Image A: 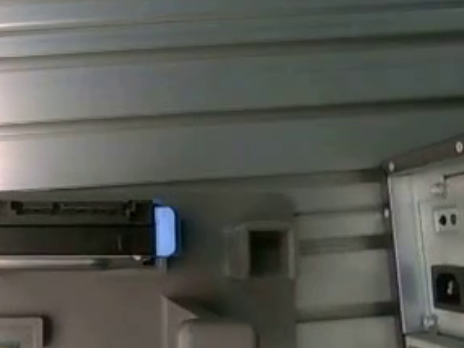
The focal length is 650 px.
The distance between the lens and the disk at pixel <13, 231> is 21 centimetres.
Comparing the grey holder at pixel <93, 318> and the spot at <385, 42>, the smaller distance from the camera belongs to the grey holder at pixel <93, 318>.
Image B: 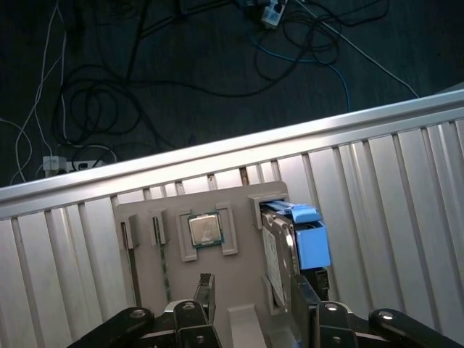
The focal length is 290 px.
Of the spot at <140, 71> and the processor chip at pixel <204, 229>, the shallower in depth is the processor chip at pixel <204, 229>.
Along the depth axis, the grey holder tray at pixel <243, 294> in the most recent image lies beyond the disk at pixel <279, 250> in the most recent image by 10 centimetres.
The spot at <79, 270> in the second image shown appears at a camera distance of 34 centimetres.
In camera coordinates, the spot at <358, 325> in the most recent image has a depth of 10 centimetres.
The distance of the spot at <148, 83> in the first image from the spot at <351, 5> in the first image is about 13 centimetres.
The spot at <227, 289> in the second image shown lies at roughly 34 centimetres from the camera.
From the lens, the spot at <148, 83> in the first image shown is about 38 centimetres away.
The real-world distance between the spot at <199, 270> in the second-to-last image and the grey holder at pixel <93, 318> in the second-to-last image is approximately 7 centimetres.
